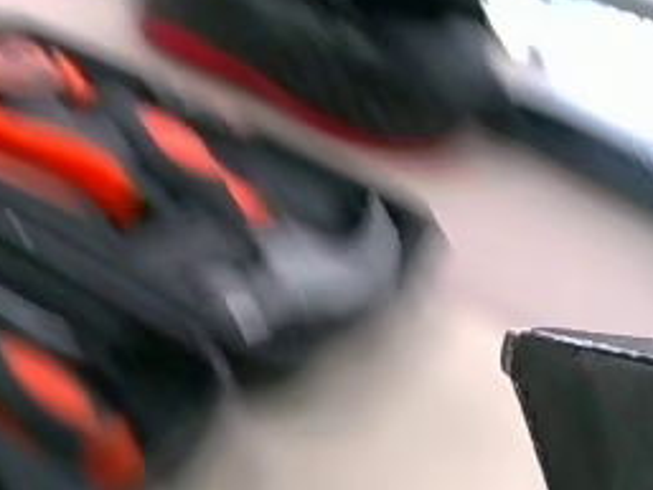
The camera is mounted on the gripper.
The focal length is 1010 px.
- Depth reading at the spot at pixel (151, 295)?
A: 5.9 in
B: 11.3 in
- B
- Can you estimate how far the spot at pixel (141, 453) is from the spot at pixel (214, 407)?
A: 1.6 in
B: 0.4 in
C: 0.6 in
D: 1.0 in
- D
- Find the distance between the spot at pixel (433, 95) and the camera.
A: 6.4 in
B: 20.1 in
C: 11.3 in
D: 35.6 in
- B
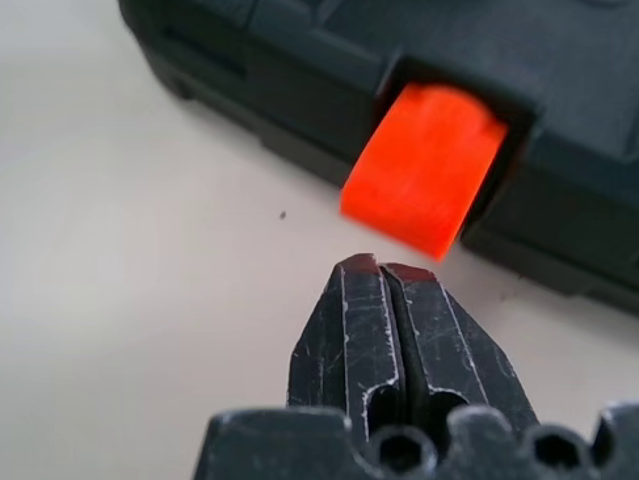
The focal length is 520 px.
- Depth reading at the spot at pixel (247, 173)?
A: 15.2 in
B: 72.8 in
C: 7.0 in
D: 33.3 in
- C
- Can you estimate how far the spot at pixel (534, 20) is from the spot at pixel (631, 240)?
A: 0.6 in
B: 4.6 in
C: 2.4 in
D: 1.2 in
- C
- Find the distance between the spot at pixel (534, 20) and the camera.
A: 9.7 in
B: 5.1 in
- B
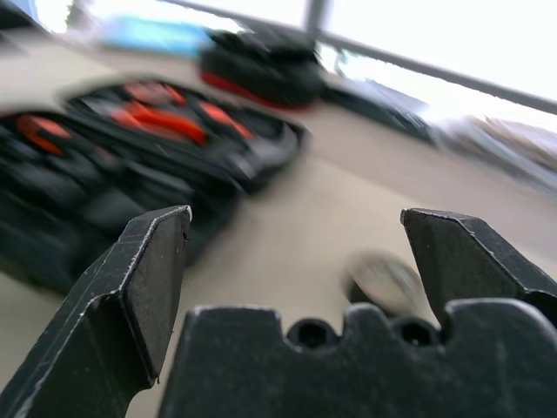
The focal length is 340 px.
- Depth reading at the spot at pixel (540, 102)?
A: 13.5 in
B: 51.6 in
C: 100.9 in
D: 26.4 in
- D
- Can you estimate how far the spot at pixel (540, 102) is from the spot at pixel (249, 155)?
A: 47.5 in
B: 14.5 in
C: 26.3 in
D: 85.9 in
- C
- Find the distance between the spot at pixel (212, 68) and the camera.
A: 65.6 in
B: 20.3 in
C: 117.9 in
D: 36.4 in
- B
